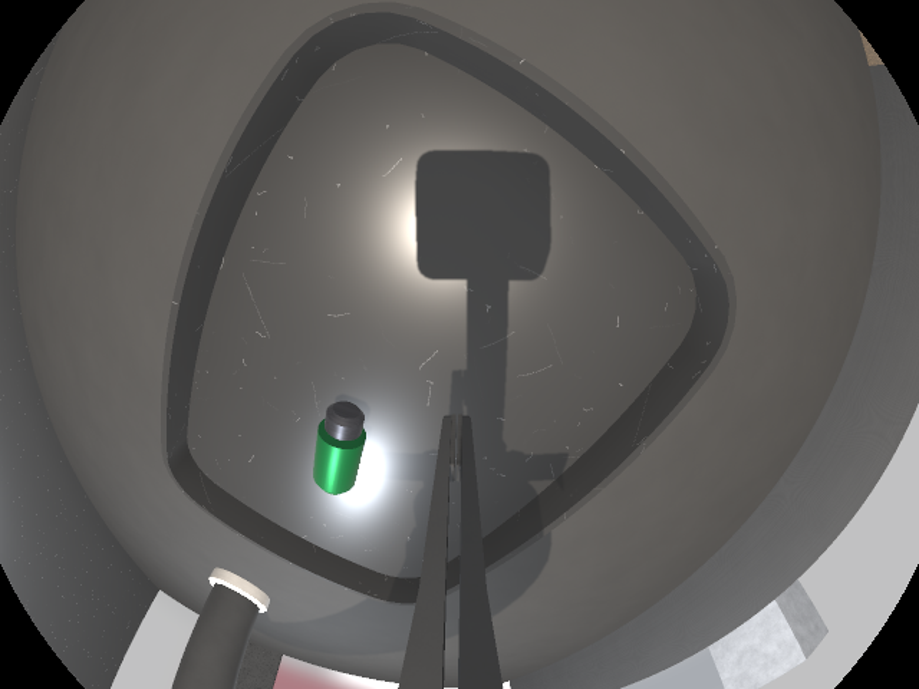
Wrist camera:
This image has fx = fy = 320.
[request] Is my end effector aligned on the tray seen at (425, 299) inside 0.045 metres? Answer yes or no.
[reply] Yes.
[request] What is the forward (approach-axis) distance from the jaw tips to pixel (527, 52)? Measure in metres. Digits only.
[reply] 0.088
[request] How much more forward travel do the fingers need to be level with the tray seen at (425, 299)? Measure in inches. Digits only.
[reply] 1.9
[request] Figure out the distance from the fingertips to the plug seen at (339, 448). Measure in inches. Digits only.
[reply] 2.5
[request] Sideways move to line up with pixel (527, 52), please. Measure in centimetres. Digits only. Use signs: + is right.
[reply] 3.0
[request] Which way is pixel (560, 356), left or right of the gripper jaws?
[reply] right
